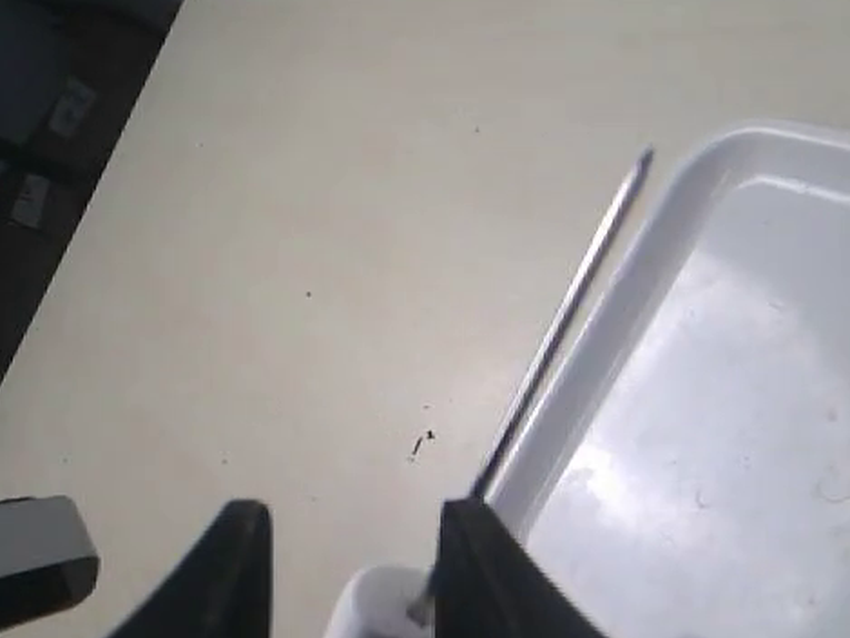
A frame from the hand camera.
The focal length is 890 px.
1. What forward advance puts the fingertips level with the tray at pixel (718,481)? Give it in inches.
5.5 in
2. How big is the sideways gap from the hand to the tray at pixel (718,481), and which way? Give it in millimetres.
112 mm to the right
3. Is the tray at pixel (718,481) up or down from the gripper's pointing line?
down
